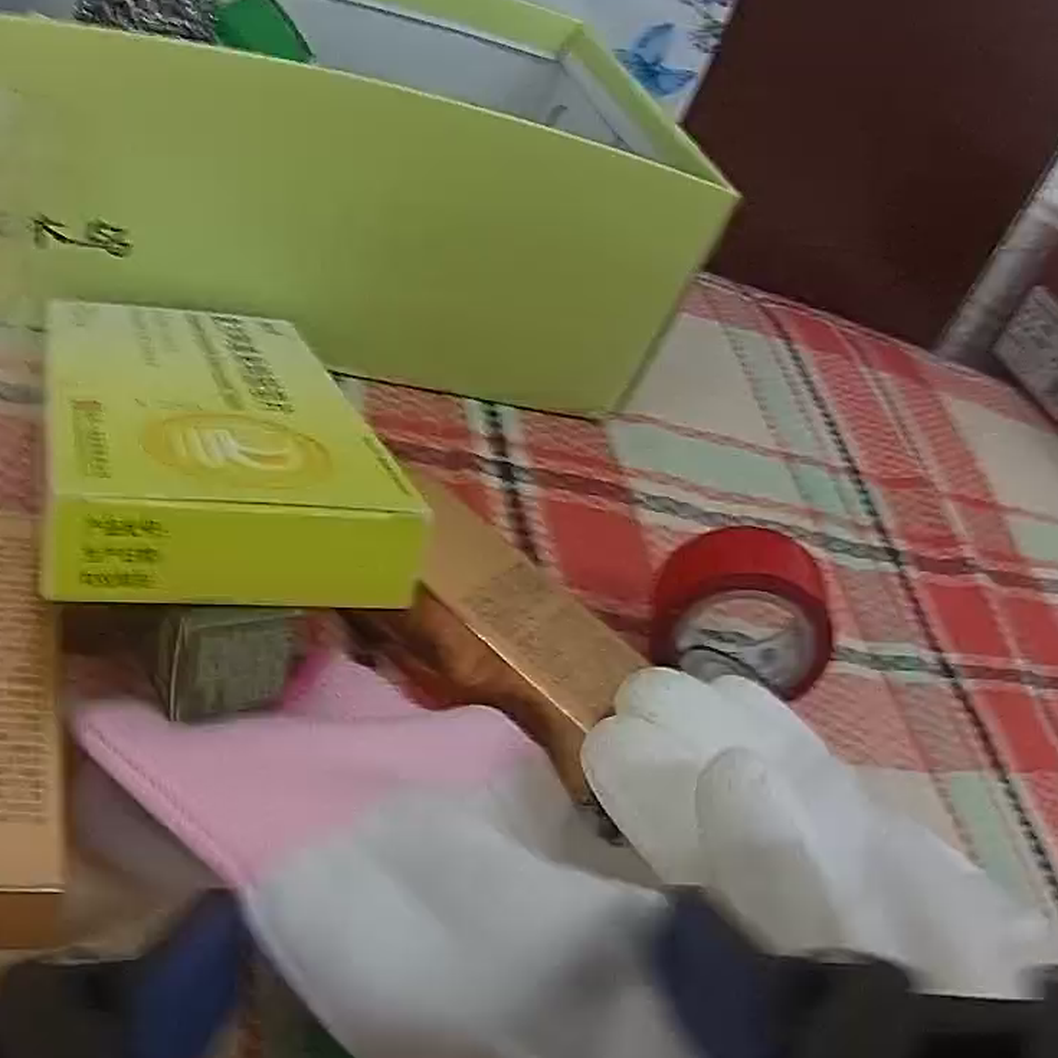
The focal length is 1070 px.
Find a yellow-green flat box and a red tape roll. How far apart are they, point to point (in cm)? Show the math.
Yellow-green flat box: at (210, 452), depth: about 18.6 cm
Red tape roll: at (743, 611), depth: about 25.2 cm
Gap in the image plane: about 11.7 cm
Depth gap = 25.2 - 18.6 = 6.6 cm
Total distance = sqrt(gap in the image plane^2 + depth gap^2) = sqrt(11.7^2 + 6.6^2) = 13.4 cm
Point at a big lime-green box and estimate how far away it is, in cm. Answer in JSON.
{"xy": [182, 164], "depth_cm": 23.8}
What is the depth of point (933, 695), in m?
0.316
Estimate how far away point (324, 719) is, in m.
0.201
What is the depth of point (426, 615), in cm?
22.8
